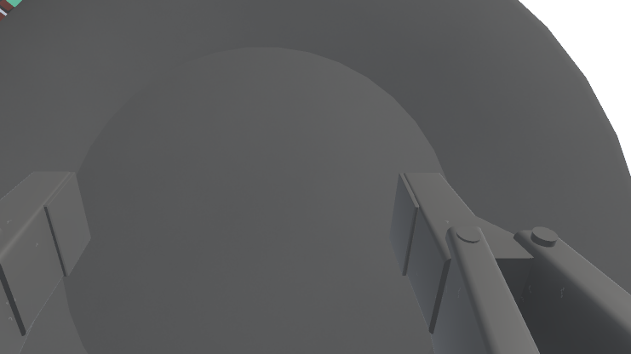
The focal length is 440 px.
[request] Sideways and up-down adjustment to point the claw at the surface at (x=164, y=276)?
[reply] Left: 0.034 m, then down: 0.054 m.
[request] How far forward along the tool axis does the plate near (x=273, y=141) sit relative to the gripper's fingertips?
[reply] 0.063 m.
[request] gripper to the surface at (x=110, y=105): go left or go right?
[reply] Left.
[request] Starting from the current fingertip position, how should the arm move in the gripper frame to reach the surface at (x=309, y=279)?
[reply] Right: 0.021 m, then down: 0.052 m, then forward: 0.027 m.
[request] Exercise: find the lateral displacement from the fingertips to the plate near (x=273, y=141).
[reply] Right: 0.008 m.
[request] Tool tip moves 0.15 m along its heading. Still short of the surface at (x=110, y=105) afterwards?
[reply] No.
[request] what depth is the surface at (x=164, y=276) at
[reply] 0.169 m.
